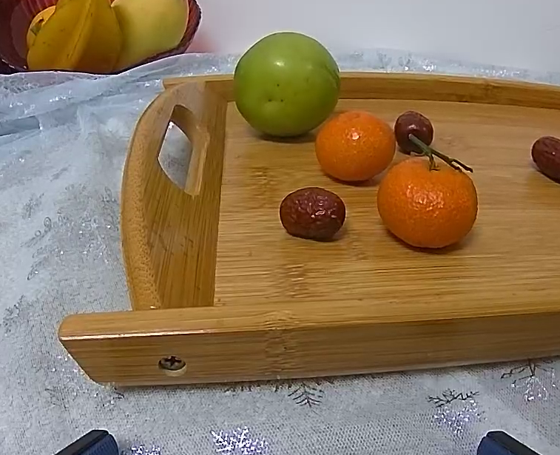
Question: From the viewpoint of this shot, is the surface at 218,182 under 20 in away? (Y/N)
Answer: Y

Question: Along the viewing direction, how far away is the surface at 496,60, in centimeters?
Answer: 67.0 cm

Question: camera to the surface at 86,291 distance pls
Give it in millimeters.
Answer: 207 mm

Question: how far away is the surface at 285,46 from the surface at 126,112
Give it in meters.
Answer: 0.147 m

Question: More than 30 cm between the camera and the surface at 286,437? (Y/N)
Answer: N

